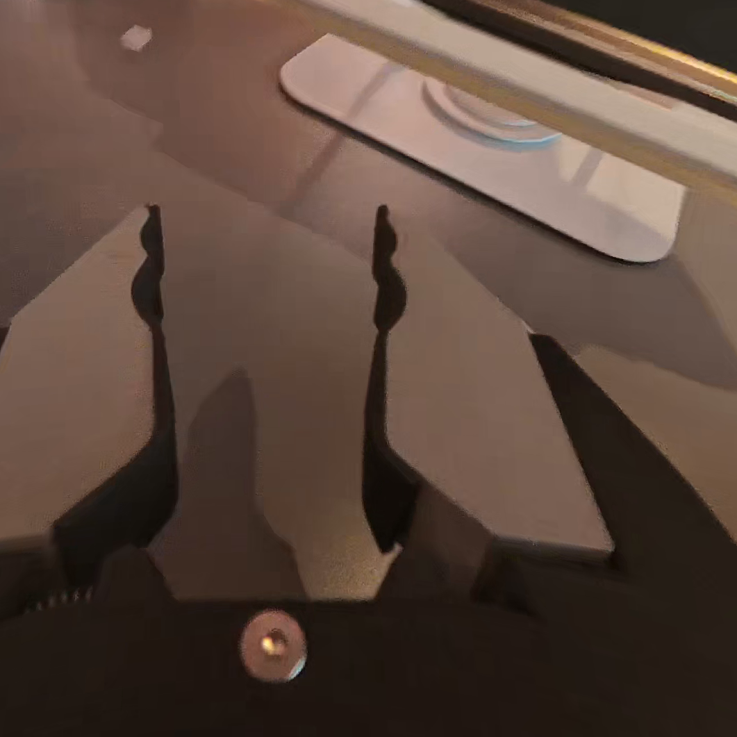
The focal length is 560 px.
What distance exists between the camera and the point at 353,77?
0.313m

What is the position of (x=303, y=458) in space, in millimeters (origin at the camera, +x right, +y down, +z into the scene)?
(-24, 27, 195)

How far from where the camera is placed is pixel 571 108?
188 millimetres

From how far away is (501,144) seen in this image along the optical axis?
1.025 feet

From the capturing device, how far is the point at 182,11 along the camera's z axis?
0.312 meters

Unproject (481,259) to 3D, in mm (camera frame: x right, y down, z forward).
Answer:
(50, -54, 266)

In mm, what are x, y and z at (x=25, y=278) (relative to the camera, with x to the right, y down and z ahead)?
(-133, -35, 194)

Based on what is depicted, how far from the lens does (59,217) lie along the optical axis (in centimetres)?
21.2

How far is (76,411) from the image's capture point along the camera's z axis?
0.241 feet

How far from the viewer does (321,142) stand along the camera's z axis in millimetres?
280

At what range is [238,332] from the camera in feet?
0.692

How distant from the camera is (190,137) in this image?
0.840 ft

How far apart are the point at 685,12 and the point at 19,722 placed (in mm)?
241

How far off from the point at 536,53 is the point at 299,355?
5.48 inches
